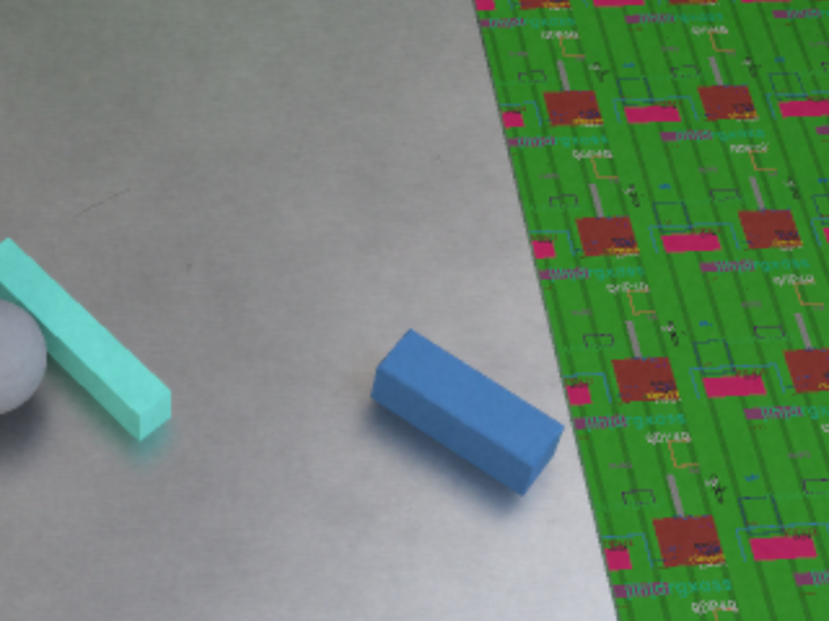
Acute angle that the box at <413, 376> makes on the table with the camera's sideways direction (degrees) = 34
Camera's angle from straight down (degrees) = 35
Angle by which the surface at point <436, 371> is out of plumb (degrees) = 90
